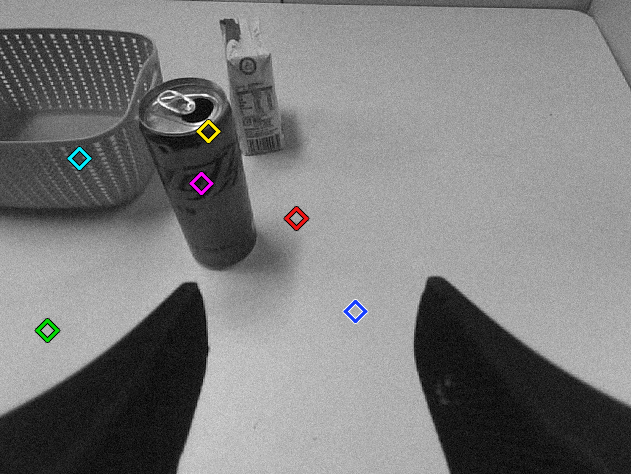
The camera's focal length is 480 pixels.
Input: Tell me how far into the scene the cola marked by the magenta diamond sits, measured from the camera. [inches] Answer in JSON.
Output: {"answer_in": 12.1}
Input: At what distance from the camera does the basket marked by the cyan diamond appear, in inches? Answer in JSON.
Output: {"answer_in": 14.1}
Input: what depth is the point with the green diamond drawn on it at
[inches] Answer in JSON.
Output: {"answer_in": 13.9}
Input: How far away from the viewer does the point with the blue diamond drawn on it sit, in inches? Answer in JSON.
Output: {"answer_in": 13.8}
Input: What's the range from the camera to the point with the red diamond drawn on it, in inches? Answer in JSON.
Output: {"answer_in": 16.2}
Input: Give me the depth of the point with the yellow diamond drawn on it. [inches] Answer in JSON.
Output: {"answer_in": 11.1}
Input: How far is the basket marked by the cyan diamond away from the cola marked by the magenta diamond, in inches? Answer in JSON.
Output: {"answer_in": 4.5}
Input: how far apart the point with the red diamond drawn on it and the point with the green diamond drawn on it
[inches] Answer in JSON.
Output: {"answer_in": 8.0}
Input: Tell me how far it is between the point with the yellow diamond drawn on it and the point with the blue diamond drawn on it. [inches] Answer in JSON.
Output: {"answer_in": 6.4}
